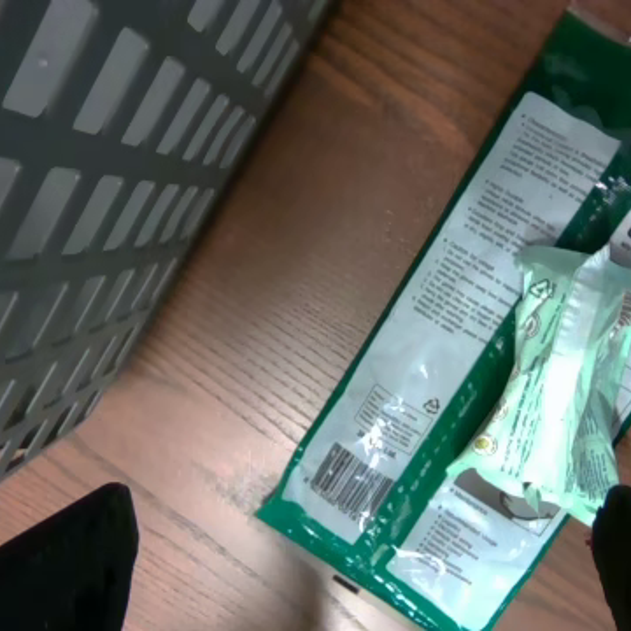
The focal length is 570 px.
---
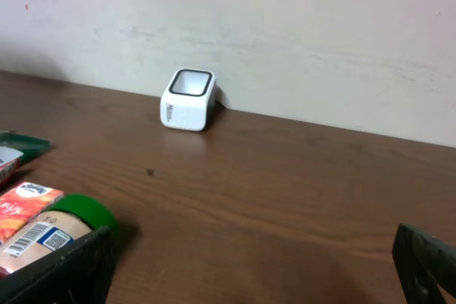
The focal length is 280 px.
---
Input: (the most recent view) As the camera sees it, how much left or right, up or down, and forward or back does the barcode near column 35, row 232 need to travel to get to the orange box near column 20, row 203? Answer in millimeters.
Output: 77 left, then 7 up, then 77 forward
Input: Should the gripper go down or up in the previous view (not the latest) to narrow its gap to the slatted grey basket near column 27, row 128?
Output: up
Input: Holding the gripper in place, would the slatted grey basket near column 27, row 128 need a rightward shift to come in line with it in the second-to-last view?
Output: Yes
